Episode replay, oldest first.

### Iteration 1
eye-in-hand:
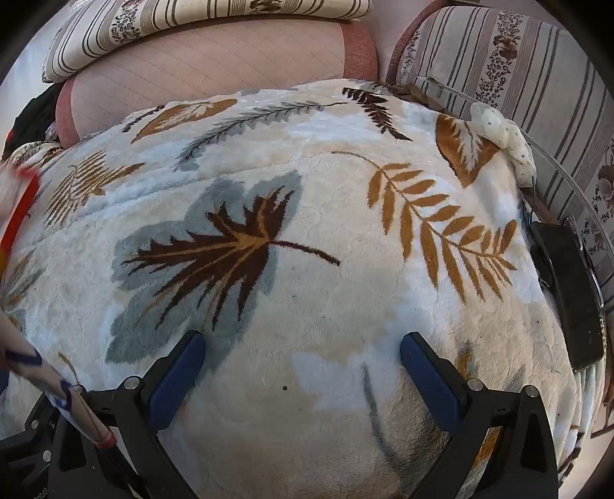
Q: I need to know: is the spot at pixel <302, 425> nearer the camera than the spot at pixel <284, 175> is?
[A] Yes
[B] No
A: A
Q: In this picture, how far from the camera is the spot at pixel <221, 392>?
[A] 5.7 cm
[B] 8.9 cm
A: B
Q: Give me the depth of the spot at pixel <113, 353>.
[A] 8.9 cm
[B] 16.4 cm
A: A

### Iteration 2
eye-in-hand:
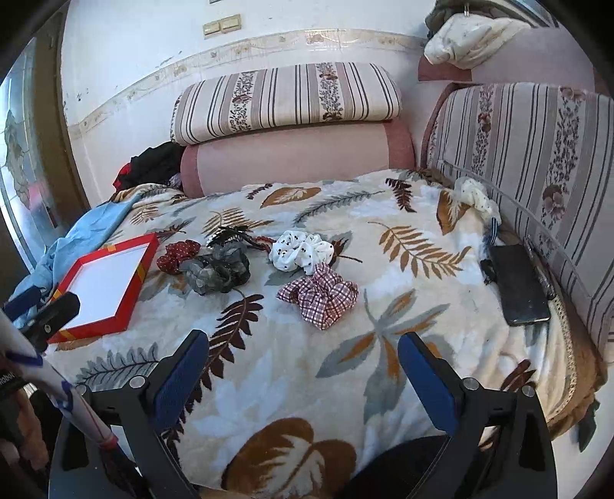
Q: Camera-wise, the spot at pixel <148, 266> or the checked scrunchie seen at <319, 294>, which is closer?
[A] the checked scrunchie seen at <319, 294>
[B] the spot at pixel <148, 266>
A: A

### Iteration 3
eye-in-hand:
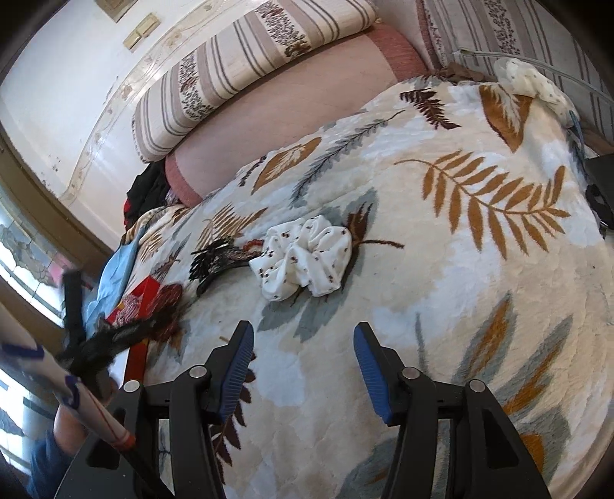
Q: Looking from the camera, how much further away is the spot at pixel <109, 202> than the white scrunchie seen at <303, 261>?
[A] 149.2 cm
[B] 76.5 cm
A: B
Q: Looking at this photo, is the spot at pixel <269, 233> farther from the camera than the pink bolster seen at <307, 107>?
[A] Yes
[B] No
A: B
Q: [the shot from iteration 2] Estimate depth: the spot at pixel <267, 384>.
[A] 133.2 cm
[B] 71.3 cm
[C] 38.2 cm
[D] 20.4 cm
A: D

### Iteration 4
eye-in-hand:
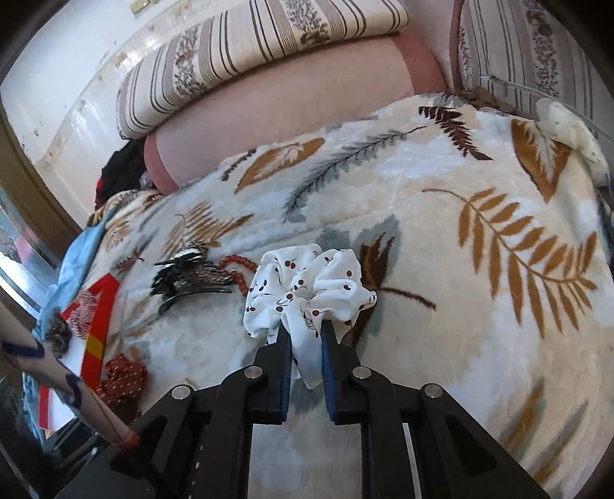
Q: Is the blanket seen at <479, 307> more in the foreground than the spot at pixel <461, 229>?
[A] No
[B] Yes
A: B
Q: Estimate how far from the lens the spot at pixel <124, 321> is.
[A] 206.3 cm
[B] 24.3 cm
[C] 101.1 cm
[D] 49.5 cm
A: B
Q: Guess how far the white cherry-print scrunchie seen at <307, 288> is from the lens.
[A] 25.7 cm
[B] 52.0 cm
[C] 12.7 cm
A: C
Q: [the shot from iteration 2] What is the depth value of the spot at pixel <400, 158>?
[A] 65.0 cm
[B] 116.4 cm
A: A
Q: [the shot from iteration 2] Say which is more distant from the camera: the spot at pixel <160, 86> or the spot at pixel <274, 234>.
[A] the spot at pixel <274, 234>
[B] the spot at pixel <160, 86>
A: B
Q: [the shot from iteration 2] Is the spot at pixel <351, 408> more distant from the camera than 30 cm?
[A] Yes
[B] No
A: B
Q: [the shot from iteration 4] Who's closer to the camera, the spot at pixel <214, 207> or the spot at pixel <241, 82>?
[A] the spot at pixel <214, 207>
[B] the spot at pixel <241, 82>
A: A
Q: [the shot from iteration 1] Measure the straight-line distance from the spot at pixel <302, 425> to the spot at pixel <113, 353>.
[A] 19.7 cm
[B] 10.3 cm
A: B
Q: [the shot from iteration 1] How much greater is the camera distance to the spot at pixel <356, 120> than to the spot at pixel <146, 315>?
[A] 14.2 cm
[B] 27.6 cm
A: A
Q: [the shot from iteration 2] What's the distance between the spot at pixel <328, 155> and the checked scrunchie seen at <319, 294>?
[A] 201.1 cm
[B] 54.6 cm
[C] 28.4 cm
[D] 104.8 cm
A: B
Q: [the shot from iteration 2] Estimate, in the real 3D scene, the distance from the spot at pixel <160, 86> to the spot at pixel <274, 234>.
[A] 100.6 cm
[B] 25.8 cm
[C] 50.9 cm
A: A
